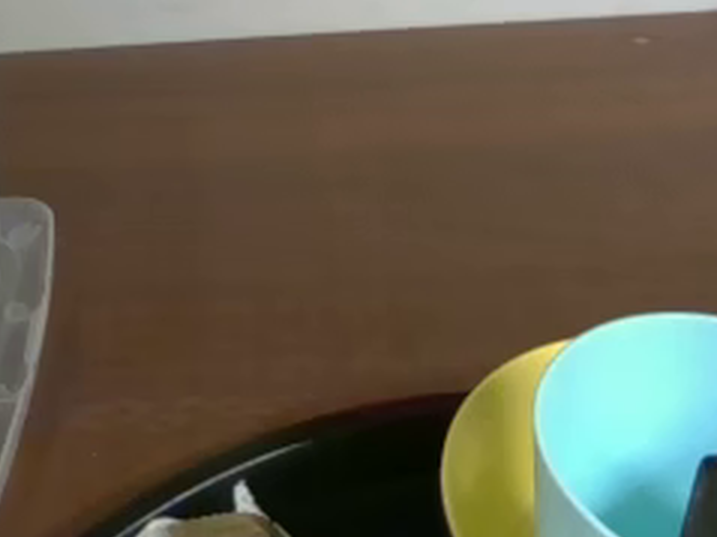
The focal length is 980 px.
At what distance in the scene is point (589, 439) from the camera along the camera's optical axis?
244 mm

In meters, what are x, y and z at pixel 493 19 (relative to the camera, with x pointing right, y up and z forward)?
(0.084, 0.160, 0.628)

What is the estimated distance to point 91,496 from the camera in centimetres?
31.6

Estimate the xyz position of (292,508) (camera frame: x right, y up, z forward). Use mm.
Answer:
(-22, -73, 309)

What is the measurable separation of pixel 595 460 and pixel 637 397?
0.060ft

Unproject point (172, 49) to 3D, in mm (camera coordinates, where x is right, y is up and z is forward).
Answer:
(-119, 140, 604)

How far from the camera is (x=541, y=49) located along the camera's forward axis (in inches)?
23.57

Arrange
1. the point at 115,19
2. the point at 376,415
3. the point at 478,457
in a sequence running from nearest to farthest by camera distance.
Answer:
the point at 478,457, the point at 376,415, the point at 115,19

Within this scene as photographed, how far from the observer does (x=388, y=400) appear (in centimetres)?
35.6

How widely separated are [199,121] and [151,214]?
0.308ft

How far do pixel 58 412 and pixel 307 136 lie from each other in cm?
22.2

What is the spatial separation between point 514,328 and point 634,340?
14.5 centimetres

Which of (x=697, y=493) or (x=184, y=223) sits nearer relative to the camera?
(x=697, y=493)

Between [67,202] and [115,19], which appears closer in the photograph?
[67,202]

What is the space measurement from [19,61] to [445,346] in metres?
0.361

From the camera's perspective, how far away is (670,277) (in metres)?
0.416

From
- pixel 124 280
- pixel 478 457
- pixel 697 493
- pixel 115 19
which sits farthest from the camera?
pixel 115 19

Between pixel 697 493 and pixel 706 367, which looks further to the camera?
pixel 706 367

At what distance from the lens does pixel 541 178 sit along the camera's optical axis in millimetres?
479

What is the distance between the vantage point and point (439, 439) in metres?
0.326

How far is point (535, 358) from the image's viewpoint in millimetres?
292

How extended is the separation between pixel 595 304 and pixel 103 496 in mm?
203

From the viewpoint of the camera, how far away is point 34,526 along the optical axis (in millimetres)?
305
